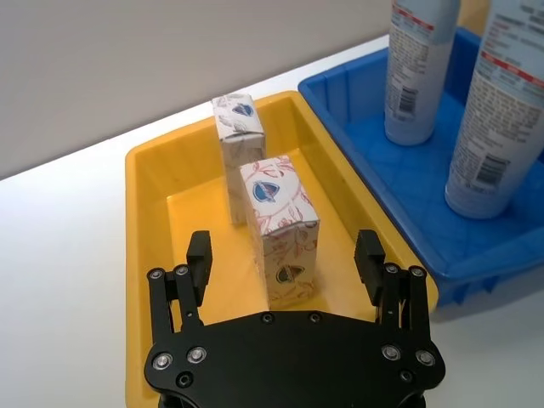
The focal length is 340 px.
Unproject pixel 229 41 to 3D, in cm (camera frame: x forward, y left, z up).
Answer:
(43.2, 5.4, 21.2)

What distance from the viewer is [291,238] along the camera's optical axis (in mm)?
189

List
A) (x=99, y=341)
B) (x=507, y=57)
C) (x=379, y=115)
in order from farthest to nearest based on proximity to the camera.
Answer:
(x=379, y=115) → (x=99, y=341) → (x=507, y=57)

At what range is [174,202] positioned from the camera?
0.358m

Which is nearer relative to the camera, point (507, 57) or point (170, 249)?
point (507, 57)

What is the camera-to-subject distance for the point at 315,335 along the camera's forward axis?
0.108 m

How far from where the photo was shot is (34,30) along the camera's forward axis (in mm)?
344

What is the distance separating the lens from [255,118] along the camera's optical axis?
210 mm

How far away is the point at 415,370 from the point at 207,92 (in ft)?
1.448

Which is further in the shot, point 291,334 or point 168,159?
point 168,159

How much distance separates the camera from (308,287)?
0.803ft

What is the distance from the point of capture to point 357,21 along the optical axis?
0.484 metres

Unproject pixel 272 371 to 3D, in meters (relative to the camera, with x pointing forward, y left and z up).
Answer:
(0.096, 0.000, -0.049)

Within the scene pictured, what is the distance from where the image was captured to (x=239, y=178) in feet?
0.784

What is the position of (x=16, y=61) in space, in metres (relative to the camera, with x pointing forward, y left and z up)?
(0.355, 0.274, 0.153)

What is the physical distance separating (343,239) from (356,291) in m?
0.048

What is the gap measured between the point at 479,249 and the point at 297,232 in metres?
0.169

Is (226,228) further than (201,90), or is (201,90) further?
(201,90)

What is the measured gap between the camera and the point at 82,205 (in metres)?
0.390

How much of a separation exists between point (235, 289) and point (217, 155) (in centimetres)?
14.0

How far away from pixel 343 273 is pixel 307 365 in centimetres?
17.7

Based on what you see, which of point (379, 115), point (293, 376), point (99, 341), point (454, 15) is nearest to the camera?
point (293, 376)

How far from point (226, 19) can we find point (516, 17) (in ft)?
1.076
